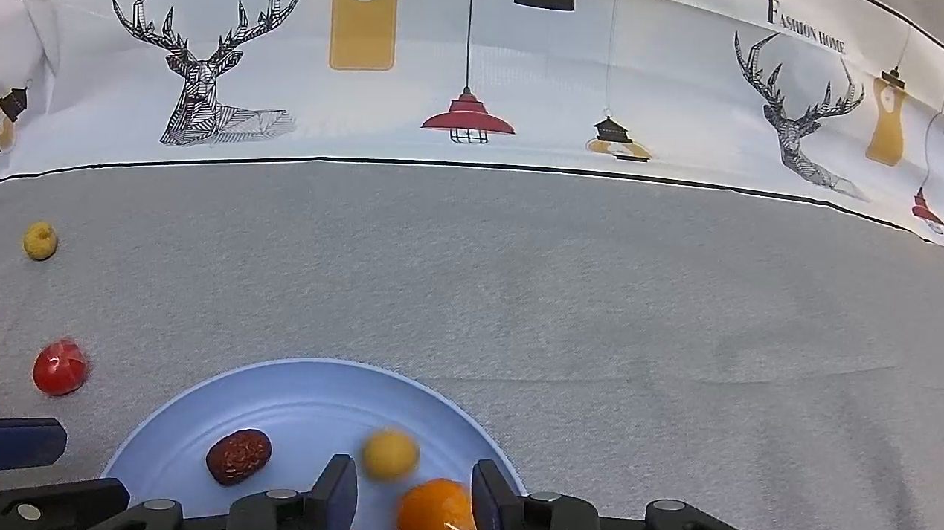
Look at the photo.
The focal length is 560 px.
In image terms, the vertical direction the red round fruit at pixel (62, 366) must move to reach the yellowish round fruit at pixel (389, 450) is down.
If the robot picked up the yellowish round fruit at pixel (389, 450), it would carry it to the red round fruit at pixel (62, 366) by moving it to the left in the frame.
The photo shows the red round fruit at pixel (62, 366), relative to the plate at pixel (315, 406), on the left.
